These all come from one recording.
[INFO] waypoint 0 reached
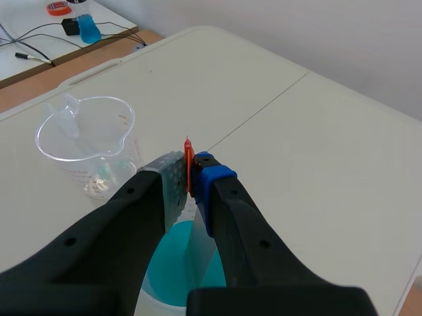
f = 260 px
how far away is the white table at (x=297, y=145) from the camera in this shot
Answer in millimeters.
approx. 349 mm
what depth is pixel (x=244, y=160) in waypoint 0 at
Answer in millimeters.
approx. 334 mm
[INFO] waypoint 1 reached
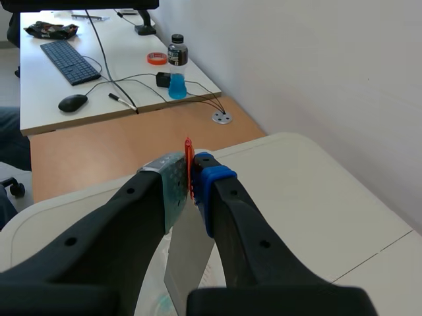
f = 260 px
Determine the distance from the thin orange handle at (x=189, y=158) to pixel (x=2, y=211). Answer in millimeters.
approx. 1091 mm
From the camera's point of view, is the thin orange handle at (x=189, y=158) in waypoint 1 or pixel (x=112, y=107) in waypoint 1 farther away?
pixel (x=112, y=107) in waypoint 1
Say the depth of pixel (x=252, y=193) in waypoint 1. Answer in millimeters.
approx. 415 mm
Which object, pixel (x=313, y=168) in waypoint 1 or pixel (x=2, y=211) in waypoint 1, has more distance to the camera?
pixel (x=2, y=211) in waypoint 1
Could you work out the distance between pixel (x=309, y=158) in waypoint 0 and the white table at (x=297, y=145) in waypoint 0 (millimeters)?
approx. 25 mm
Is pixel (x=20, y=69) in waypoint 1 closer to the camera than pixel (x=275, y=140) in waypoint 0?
no
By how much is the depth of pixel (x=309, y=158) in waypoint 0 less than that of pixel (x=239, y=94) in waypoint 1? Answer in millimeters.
633 mm
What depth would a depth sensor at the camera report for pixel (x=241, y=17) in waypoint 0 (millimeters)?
approx. 663 mm
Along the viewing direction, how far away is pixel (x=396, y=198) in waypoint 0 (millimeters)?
approx. 302 mm
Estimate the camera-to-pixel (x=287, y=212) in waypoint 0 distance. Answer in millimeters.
approx. 290 mm
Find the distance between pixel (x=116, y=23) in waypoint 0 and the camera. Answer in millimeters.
approx. 999 mm
